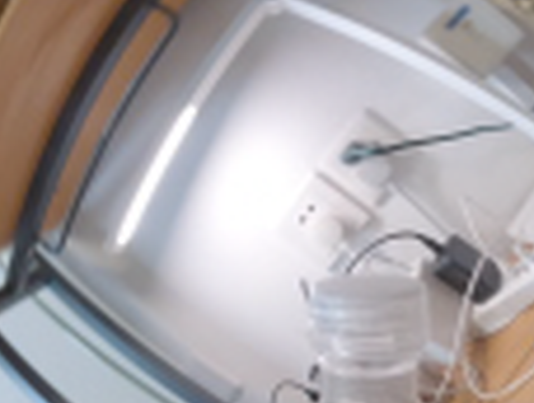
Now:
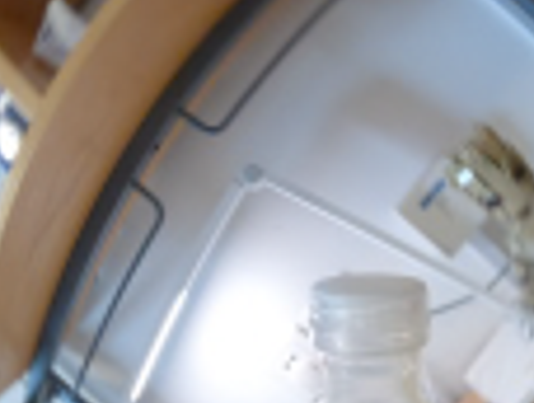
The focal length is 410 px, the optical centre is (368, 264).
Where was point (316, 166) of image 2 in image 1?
[334, 5]
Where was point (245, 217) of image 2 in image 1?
[260, 57]
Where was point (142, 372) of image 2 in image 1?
[138, 246]
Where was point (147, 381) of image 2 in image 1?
[143, 257]
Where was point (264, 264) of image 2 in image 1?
[278, 103]
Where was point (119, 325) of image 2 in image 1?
[117, 192]
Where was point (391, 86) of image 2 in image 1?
out of view
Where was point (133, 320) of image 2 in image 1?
[132, 184]
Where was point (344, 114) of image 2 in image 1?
out of view
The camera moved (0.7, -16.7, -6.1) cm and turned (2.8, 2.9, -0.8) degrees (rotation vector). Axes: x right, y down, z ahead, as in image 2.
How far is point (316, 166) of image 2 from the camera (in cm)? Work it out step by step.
Same point in image 1: (334, 5)
Lens distortion: too large to triangulate
Estimated depth ≈ 48.6 cm
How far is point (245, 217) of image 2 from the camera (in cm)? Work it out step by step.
Same point in image 1: (260, 57)
Lens distortion: too large to triangulate
Estimated depth ≈ 49.4 cm
